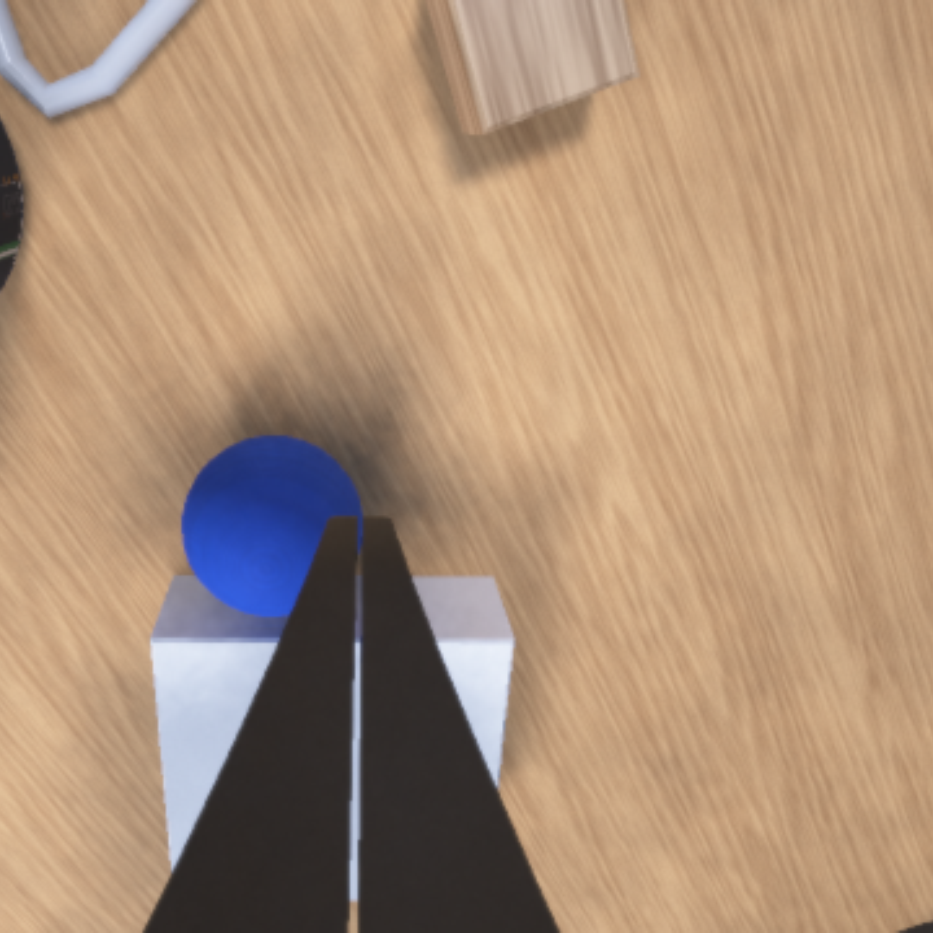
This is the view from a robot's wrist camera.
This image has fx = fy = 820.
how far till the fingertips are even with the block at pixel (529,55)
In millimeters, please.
56 mm ahead.

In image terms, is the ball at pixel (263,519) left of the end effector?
Yes.

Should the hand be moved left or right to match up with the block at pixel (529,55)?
The block at pixel (529,55)? right.

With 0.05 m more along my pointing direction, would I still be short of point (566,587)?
Yes.

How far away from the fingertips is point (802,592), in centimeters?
16.3 cm from the fingertips.

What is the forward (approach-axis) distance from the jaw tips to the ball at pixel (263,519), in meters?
0.039 m in the pointing direction.

